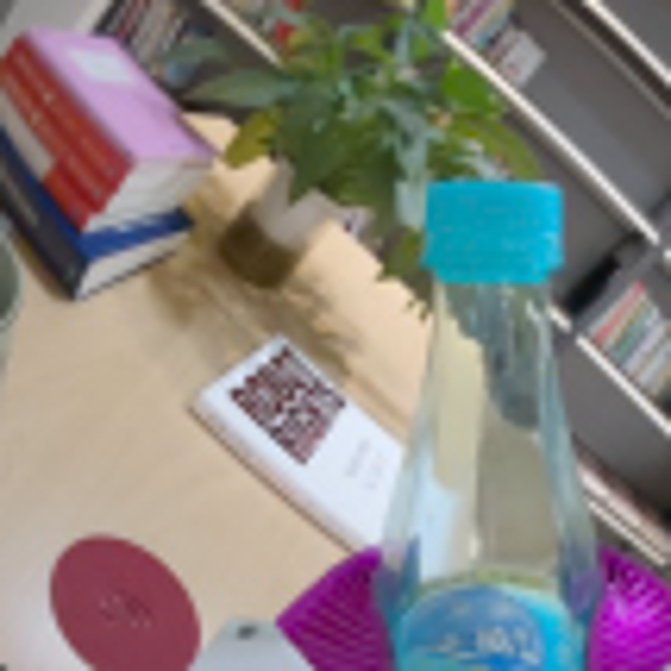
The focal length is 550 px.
please estimate depth for the surface at x=642, y=15
Give it in centimetres. Just the number.

153

I'd like the distance from the camera to the surface at x=241, y=84. Give it in centimetres. Just the number.

47

What is the Euclidean distance between the surface at x=153, y=523 and the surface at x=322, y=47 in centimetres? Just the number.

48

Is it the case that the surface at x=567, y=90 is closer to the camera than the surface at x=322, y=47? (Y/N)

N.

Find the distance between the surface at x=241, y=84 and the surface at x=623, y=241. Give it in centimetres. Just the number.

177

